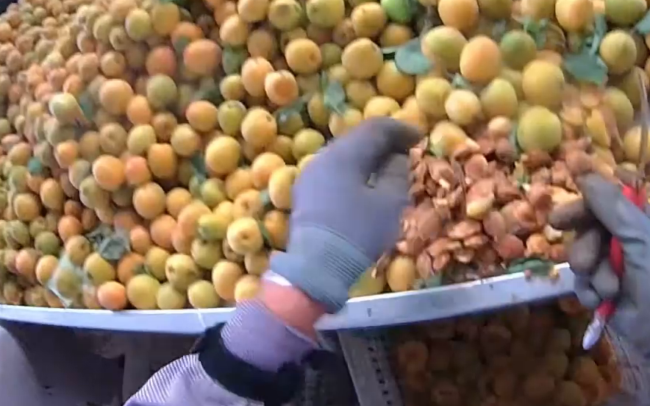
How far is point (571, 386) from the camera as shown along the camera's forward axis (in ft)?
1.830

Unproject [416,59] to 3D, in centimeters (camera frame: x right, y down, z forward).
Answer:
(10.1, -15.9, 47.6)

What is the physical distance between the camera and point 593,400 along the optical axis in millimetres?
541

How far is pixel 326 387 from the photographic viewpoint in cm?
72.3

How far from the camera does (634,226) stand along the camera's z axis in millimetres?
232

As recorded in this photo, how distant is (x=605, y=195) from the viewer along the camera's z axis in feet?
0.811

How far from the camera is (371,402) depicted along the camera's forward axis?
57.0 cm

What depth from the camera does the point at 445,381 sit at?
642 millimetres

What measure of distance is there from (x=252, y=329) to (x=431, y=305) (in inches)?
7.39

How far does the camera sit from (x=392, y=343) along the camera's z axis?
2.372 feet

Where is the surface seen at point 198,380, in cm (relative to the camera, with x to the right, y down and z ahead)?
(-7.6, 10.5, 24.5)

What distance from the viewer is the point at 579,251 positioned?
26.1 centimetres

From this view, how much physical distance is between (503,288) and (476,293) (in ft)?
0.076

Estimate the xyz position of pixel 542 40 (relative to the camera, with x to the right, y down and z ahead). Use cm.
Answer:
(23.0, -17.1, 41.8)
